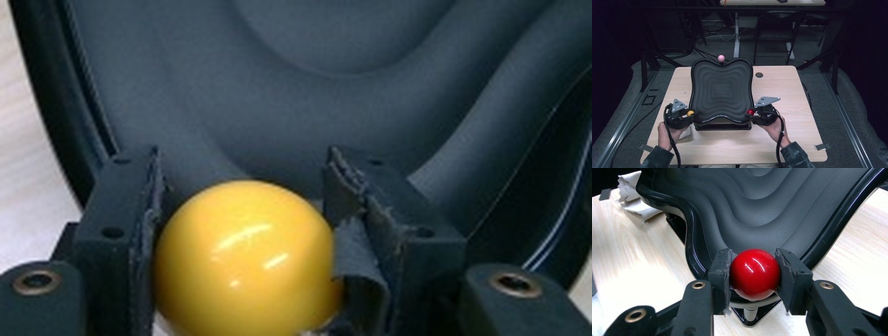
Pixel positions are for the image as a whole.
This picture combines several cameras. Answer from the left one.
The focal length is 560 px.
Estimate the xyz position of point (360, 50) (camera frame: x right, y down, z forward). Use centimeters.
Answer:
(1.7, -3.3, 16.2)

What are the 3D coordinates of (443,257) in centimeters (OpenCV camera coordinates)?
(1.9, 1.2, 7.9)

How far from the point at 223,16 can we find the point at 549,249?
0.097 m

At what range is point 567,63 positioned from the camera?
0.163 m

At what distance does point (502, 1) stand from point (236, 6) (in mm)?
75

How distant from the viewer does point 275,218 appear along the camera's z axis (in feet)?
0.297

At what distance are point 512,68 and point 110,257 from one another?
0.130 metres

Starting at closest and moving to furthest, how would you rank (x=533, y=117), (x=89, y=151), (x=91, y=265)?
(x=91, y=265)
(x=89, y=151)
(x=533, y=117)

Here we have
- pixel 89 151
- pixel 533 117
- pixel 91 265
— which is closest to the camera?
pixel 91 265

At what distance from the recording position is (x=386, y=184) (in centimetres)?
9.5

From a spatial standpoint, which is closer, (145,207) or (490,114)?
(145,207)

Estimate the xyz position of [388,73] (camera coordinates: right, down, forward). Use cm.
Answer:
(2.5, -2.6, 16.3)

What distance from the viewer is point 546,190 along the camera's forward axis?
0.461 ft

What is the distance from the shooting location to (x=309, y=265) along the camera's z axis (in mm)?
89

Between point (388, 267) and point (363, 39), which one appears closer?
point (388, 267)

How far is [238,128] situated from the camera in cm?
14.9

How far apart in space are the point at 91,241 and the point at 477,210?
0.110 m

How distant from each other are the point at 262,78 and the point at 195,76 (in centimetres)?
1.8

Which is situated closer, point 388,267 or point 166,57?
point 388,267

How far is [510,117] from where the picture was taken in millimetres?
160

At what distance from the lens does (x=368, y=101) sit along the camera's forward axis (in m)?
0.160

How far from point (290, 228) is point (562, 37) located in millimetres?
114

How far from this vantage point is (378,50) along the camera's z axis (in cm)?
16.4
